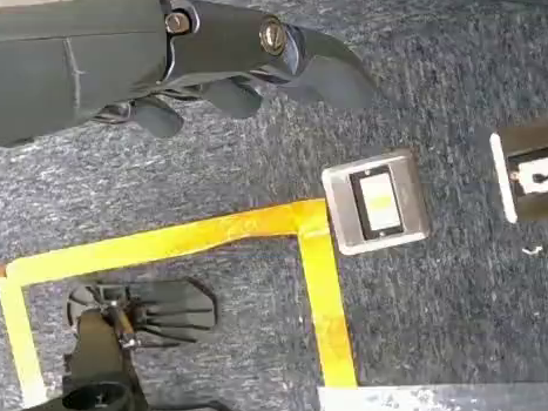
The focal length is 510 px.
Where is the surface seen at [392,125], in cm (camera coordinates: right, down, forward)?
(14.8, -10.2, 67.2)

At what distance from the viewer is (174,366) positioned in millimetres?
745

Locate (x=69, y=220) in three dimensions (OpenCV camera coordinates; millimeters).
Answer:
(-313, 22, 754)

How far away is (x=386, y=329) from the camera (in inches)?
27.34

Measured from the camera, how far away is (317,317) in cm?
70.7

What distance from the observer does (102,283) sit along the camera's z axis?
0.752 meters

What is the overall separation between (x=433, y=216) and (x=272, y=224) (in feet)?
0.680

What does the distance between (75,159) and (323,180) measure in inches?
14.47

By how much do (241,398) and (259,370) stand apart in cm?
5.4

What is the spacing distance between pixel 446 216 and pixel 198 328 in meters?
0.368

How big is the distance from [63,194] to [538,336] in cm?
68.1

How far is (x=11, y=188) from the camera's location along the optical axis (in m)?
0.766

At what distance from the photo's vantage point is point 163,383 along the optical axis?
0.750 metres

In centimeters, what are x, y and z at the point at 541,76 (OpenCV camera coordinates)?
(31.6, -15.3, 64.6)

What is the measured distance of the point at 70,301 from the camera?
74.9 centimetres

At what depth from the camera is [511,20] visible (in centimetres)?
64.5

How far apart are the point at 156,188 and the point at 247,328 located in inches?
9.40

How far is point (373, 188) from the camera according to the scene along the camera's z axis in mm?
682
